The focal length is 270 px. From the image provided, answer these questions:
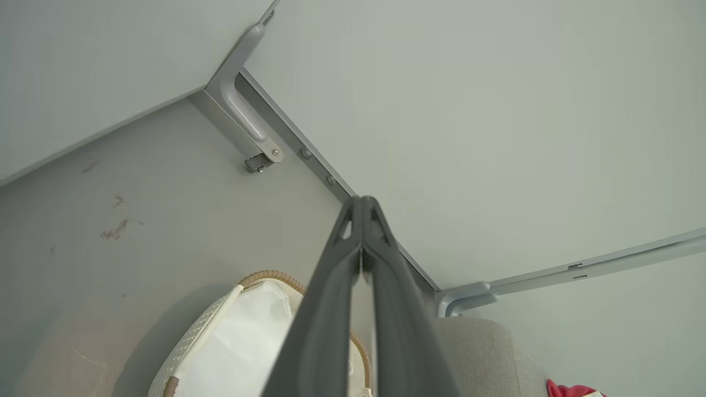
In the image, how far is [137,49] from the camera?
27.4 cm

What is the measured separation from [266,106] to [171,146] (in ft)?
0.852

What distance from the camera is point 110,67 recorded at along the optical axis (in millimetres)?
266

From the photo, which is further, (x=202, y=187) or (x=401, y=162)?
(x=401, y=162)

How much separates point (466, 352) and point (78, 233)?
70.9 cm

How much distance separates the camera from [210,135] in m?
0.577

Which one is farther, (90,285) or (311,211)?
(311,211)

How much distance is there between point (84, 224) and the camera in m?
0.367

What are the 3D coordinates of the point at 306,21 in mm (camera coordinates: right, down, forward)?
(-93, -335, 527)

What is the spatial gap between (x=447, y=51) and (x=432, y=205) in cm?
38.0

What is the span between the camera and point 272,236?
59.7 cm

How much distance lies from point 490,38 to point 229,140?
0.566 meters

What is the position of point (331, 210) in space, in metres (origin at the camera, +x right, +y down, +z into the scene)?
(-0.064, 0.061, 0.780)

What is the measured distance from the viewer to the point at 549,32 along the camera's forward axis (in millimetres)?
438

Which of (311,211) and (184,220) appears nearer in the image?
(184,220)

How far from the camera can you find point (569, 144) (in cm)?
54.2

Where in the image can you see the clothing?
(574, 390)

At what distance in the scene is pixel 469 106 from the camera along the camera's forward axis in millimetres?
549
